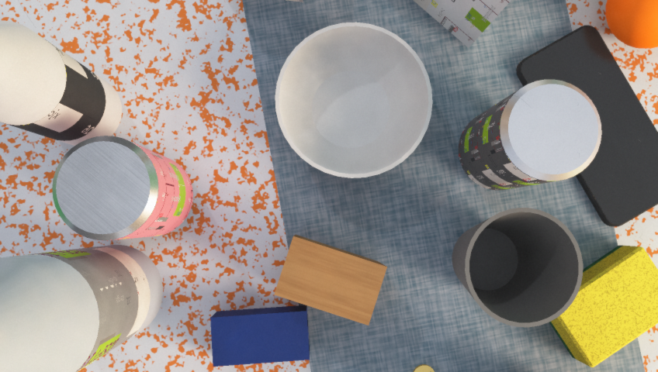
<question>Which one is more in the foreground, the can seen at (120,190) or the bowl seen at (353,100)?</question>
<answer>the can</answer>
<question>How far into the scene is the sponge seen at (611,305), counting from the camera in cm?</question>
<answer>approx. 47 centimetres</answer>
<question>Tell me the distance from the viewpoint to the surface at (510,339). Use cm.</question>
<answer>approx. 50 centimetres</answer>
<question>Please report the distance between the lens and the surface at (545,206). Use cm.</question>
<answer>approx. 51 centimetres</answer>
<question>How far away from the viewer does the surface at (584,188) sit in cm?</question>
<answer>approx. 51 centimetres</answer>
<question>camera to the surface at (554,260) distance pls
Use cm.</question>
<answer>approx. 45 centimetres</answer>
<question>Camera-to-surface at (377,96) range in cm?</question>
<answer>approx. 51 centimetres</answer>
